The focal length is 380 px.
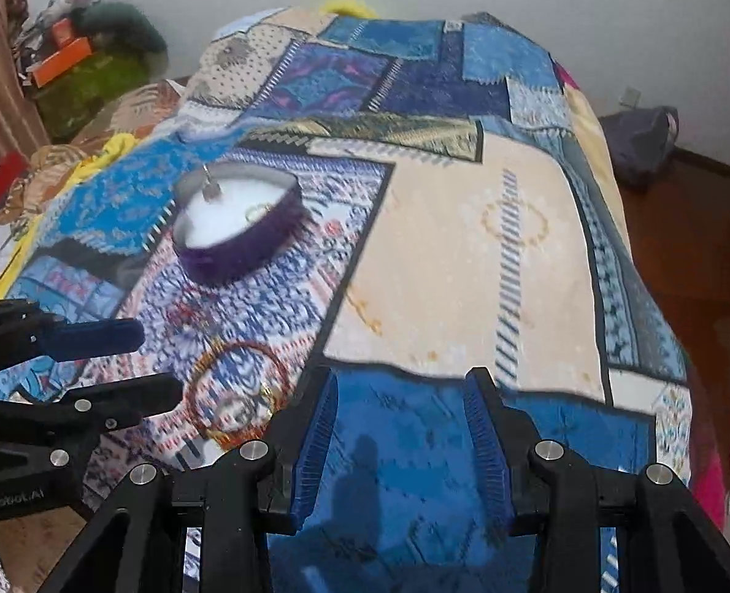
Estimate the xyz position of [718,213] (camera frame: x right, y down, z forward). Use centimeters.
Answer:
(152.8, -35.5, 107.9)

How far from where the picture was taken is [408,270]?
0.801 ft

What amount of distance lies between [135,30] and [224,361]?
5.885ft

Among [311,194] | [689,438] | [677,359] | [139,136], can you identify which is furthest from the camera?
[139,136]

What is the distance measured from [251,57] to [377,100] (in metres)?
0.285

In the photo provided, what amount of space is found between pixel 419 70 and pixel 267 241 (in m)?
0.531

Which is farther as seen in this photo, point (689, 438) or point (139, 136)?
point (139, 136)

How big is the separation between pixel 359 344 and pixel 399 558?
4.62 inches

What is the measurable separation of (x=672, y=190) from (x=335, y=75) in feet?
4.801

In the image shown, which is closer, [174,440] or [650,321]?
[174,440]

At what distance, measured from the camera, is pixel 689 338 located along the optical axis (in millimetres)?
773

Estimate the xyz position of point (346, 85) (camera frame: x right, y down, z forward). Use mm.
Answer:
(-35, -332, 532)

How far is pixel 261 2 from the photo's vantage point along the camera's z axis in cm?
115.9

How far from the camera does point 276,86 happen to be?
562 mm

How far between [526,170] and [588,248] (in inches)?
4.16

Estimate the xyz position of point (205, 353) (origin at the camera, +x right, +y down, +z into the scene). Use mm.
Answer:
(-92, 33, 204)

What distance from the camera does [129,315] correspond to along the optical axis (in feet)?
0.761

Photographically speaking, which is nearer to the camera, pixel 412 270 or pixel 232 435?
pixel 232 435

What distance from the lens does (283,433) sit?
86mm

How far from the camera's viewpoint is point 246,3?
45.85 inches

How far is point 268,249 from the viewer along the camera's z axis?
252mm

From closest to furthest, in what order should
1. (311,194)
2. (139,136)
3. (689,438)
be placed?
(689,438), (311,194), (139,136)

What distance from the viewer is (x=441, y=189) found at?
0.297m
